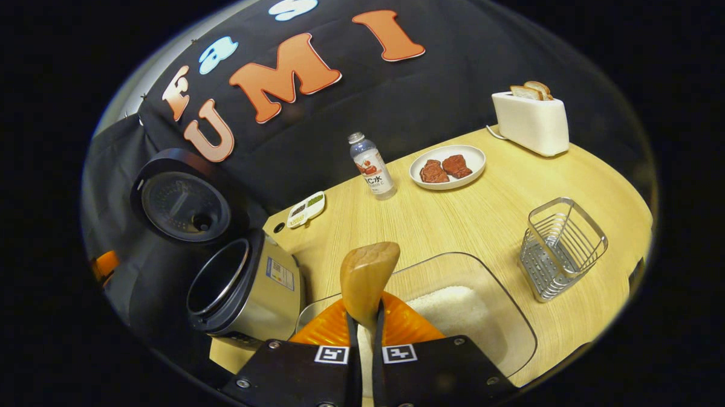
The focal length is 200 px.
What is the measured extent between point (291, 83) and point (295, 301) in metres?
0.71

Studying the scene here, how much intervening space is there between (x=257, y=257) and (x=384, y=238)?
0.24m

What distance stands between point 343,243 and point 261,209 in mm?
694

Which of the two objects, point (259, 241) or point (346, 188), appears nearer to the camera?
point (259, 241)

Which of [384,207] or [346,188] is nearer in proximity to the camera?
[384,207]

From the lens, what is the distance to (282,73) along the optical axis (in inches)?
19.23

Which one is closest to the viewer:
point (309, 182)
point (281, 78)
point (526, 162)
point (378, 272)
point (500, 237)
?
point (378, 272)

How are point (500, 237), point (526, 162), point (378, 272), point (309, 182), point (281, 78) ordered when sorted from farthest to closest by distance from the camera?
point (309, 182)
point (281, 78)
point (526, 162)
point (500, 237)
point (378, 272)

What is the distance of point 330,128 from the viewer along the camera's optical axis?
64.3cm

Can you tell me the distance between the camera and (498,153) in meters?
0.42

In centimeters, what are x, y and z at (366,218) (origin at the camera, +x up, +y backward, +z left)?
(-4.1, -47.8, -0.9)

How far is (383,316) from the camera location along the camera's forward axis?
9.8cm

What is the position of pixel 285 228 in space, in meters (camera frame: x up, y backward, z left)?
(-0.102, -0.663, 0.279)

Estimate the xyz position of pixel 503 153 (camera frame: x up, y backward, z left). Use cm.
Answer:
(15.7, -41.1, -38.2)

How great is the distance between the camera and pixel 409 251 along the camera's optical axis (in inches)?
12.84

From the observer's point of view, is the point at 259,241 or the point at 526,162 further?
the point at 526,162

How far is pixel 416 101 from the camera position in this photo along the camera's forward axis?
561 millimetres

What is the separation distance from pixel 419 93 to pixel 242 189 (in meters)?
0.92

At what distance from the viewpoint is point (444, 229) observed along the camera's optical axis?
1.075 ft

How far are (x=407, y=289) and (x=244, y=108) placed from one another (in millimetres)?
833

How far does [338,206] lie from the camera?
23.73 inches

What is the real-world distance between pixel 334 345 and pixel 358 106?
0.69 meters

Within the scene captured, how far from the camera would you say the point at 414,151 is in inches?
27.02
